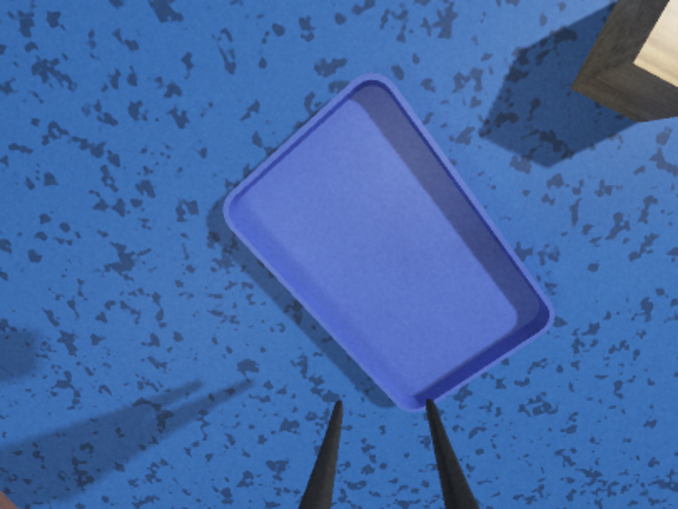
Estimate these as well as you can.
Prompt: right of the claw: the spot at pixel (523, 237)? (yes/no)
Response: yes

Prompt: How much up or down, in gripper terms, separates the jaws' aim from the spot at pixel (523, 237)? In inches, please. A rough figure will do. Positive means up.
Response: +2

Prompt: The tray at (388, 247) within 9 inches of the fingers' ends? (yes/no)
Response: yes

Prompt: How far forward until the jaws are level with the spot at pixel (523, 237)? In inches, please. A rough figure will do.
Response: 3

